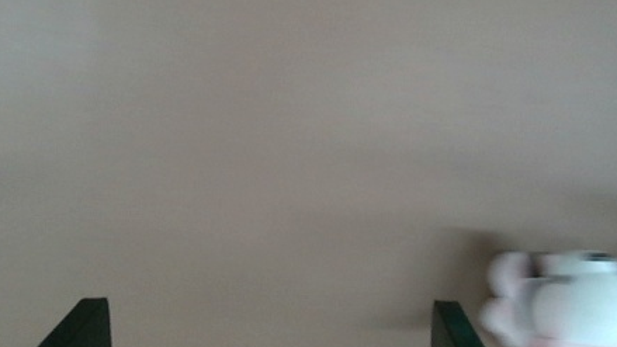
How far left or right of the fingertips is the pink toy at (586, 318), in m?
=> Right 0.258 m.
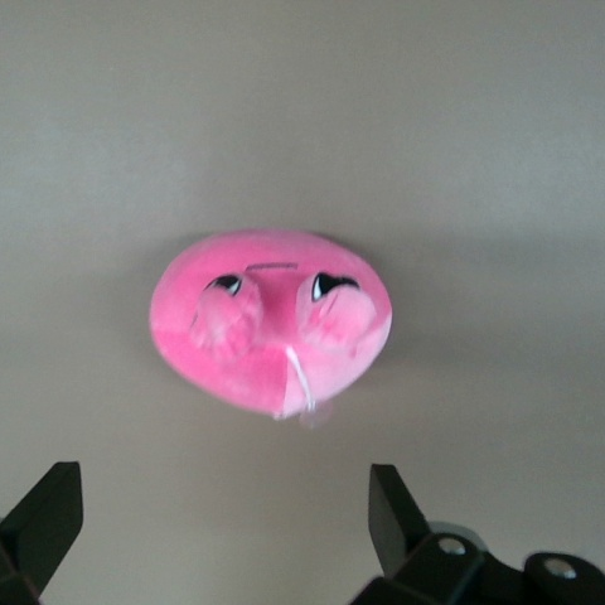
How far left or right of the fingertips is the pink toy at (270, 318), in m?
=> Right 0.019 m.
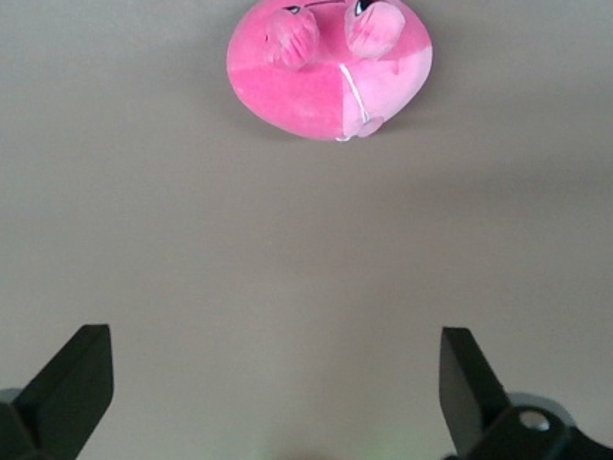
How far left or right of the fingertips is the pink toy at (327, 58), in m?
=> Right 0.023 m.
